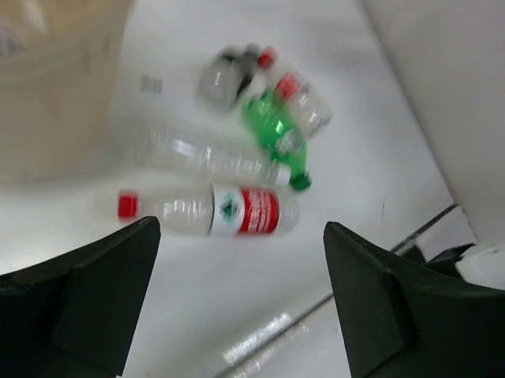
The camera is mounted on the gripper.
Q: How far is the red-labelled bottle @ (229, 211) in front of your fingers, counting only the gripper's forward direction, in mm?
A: 130 mm.
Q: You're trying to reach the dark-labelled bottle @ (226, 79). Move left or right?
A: Left.
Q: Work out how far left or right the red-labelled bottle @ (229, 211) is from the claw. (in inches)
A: Left 0.9 in.
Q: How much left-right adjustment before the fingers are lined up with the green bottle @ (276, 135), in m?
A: Right 0.038 m.
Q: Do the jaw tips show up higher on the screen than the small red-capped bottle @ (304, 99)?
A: Nope.
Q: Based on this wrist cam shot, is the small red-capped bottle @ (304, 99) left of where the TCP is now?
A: Nope.
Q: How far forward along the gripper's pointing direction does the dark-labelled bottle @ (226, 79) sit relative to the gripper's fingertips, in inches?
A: 11.9 in.
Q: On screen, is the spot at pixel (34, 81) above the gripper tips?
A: Yep.
